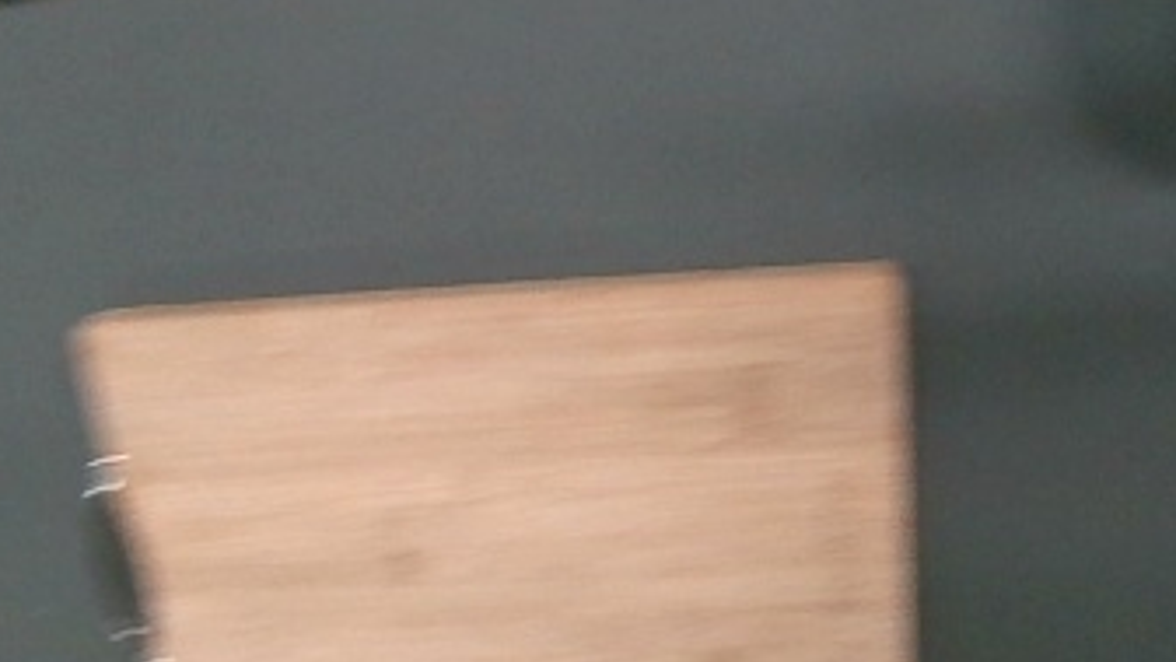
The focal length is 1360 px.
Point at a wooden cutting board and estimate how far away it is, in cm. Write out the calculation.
Location: (516, 537)
Endpoints: (134, 556), (910, 518)
Span in pixels = sqrt((910 - 134)**2 + (556 - 518)**2) = 777 px
Real span ~ 33.6 cm
Distance = focal length * real span / span in pixels = 1360 * 33.6 / 777 = 58.8 cm
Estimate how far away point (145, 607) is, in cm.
60.8
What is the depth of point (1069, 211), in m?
0.532
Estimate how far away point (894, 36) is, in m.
0.514
